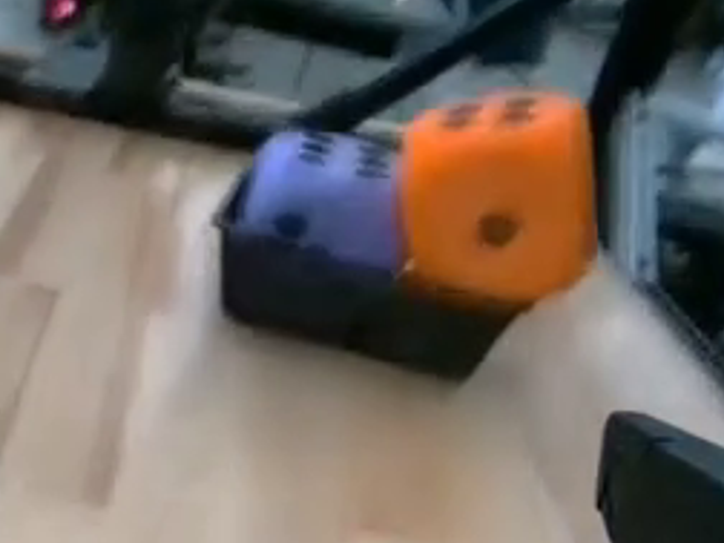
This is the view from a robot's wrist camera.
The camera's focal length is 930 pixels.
closer one (the spot at (607,67), the spot at (176,495))	the spot at (176,495)
distance the spot at (176,495) to the spot at (607,67)	20.6 inches
sensor-to-spot at (446,314) distance	18.2 inches
the spot at (228,113) distance from the spot at (7,47)	7.9 inches
